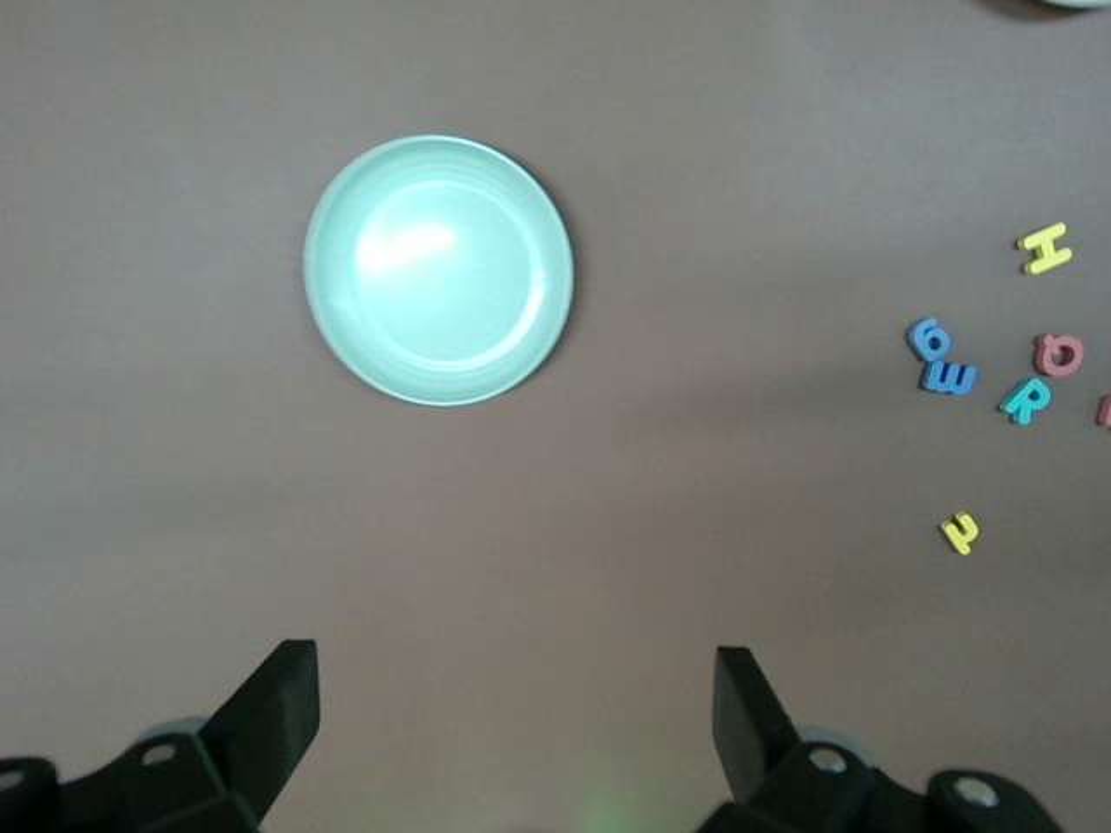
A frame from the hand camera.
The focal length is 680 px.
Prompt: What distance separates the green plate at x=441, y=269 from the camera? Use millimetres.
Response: 523 millimetres

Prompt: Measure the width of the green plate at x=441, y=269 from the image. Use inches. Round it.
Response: 8 inches

